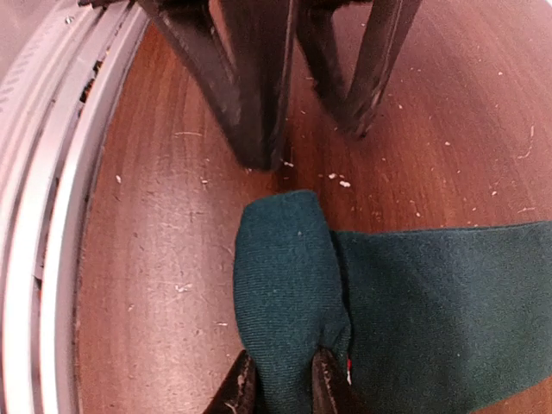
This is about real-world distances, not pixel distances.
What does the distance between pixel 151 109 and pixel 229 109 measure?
9.0 centimetres

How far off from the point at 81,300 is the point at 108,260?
0.024m

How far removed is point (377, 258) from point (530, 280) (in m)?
0.094

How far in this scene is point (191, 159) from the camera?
13.6 cm

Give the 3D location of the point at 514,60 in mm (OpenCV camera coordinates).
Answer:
(227, -140, 197)

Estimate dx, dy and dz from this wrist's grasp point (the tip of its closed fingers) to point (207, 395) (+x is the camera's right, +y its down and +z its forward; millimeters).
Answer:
(-30, 20, 4)

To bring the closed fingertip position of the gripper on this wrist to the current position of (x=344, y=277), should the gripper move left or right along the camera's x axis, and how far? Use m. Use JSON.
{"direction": "right", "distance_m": 0.023}

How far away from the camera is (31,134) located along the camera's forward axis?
0.461 feet

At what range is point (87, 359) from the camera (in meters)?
0.097

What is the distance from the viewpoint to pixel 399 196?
133mm

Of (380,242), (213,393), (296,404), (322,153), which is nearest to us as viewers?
(296,404)

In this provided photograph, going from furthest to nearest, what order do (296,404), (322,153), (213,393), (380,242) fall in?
1. (322,153)
2. (380,242)
3. (213,393)
4. (296,404)

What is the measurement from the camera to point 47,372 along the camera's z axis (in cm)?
9.1

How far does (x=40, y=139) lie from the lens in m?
0.139

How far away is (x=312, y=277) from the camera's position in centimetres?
8.2

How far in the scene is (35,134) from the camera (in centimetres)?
14.1

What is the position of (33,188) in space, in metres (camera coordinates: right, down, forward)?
(-0.141, -0.009, 0.126)

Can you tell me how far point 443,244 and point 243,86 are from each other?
0.109 m

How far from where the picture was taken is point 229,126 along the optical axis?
86mm

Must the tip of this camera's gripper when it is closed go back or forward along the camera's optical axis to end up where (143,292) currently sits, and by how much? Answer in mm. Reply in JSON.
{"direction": "forward", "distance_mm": 19}

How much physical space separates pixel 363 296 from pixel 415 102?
121 millimetres

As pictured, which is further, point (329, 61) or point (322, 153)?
point (322, 153)

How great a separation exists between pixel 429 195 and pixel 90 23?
29.5cm

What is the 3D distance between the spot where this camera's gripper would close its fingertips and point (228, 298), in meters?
0.034

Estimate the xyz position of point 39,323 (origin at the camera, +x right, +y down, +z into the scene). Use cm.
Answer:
(-11.6, 5.7, 10.0)

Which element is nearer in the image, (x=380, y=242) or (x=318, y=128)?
(x=380, y=242)

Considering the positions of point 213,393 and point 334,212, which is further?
point 334,212
